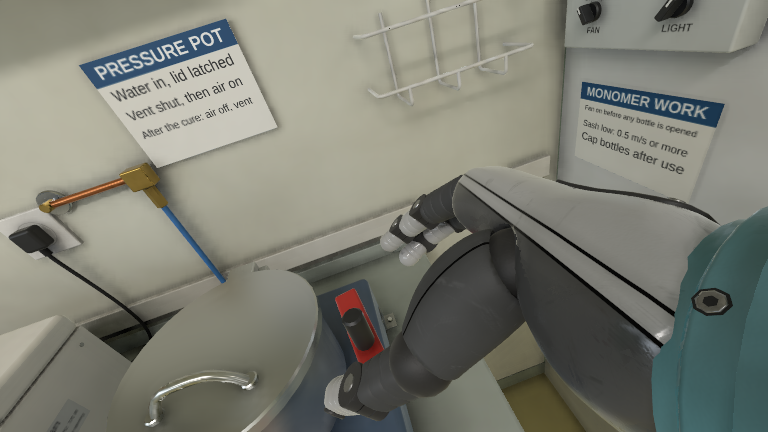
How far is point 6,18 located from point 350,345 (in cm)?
61.0

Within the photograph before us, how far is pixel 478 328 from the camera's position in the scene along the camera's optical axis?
0.081 m

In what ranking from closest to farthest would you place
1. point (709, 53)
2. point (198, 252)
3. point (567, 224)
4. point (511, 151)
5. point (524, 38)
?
1. point (567, 224)
2. point (709, 53)
3. point (524, 38)
4. point (198, 252)
5. point (511, 151)

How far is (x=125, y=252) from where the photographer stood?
56.2 cm

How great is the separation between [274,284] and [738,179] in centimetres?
59.9

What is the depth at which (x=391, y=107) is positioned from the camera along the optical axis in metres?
0.537

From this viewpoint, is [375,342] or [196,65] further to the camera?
[196,65]

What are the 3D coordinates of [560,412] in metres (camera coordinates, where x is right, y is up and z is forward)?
(0.644, -0.717, 1.082)

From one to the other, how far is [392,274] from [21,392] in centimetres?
55.4

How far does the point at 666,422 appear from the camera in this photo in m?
0.044

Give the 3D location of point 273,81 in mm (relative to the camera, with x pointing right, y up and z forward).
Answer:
(-177, 216, 475)

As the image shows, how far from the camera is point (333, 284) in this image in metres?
0.654

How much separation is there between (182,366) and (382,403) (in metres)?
0.309

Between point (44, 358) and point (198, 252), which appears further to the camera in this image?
point (198, 252)

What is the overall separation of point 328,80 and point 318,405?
18.17 inches

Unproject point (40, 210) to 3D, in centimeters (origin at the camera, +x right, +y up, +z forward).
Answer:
(-54.5, 0.9, 47.0)

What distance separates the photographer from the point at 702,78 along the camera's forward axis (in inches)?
14.59

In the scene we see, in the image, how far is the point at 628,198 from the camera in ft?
0.216

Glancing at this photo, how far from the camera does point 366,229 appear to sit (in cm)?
64.0

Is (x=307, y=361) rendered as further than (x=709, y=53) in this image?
No

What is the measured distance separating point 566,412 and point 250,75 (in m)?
1.416

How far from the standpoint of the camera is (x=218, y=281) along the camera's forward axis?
622mm

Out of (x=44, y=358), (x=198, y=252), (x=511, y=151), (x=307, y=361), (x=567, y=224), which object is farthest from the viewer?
(x=511, y=151)
